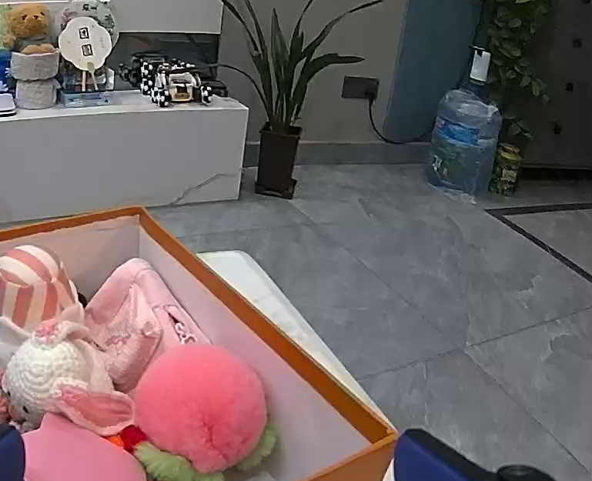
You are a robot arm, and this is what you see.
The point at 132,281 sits 42.4 centimeters from the camera.
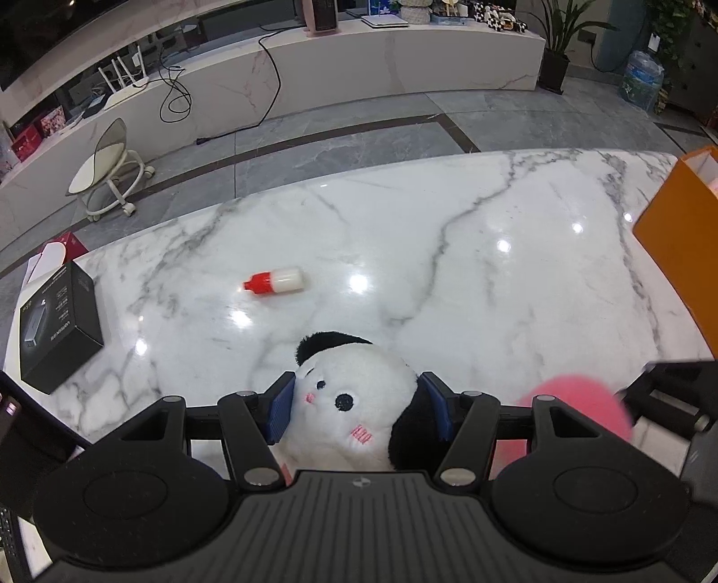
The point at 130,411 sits 22.2 centimeters from the camera.
